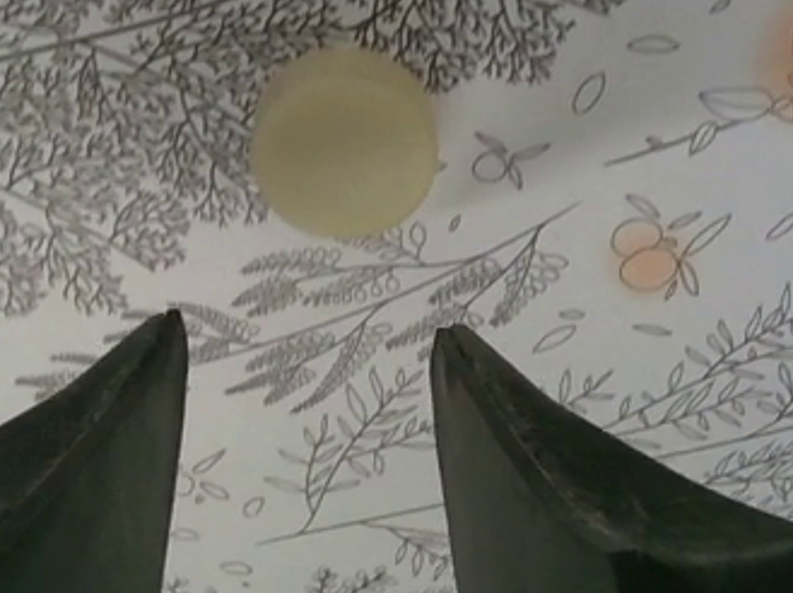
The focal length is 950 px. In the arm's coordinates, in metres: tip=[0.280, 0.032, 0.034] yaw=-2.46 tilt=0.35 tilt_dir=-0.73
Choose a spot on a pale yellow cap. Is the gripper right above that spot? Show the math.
Pale yellow cap: pixel (343, 141)
Going straight down, the gripper lands at: (316, 251)
Error right in the image ≈ 0.004 m
Error up in the image ≈ 0.027 m
Image right, in the arm's axes = (cos(yaw), sin(yaw)) = (cos(-2.46), sin(-2.46)) = (-0.777, -0.630)
Image up, in the arm's axes = (-sin(yaw), cos(yaw)) = (0.630, -0.777)
Move = error right · image right + error up · image up = 0.004 · (-0.777, -0.630) + 0.027 · (0.630, -0.777) = (0.014, -0.023) m
New position = tip + move = (0.280, 0.032) + (0.014, -0.023) = (0.294, 0.009) m
Length of the move = √(0.014² + (-0.023)²) = 0.027 m
Lined up (within 0.02 m)? 0.027 ≥ 0.02, so no
